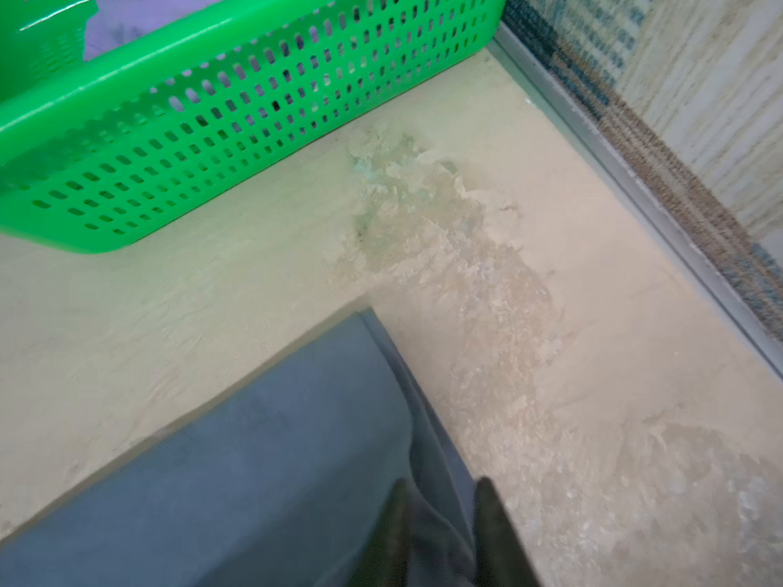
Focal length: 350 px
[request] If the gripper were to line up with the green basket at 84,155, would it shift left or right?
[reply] It's left for the green basket at 84,155.
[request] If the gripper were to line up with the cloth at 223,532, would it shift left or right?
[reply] It's left for the cloth at 223,532.
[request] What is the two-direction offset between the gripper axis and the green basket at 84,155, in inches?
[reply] Move 5.6 inches to the left and 3.0 inches up.
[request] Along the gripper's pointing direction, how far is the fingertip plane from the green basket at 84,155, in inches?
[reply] About 3.7 inches along the axis.
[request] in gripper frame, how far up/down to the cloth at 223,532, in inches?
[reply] The up/down move of the end effector in its own frame that lines it up with the cloth at 223,532 is 2.6 inches down.
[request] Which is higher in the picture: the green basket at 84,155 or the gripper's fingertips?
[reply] The green basket at 84,155 is higher in the picture.
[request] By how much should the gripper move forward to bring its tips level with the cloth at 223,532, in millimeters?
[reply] Still 38 millimeters.
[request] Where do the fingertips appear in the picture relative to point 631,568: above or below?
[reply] In the picture, the fingertips are above point 631,568.
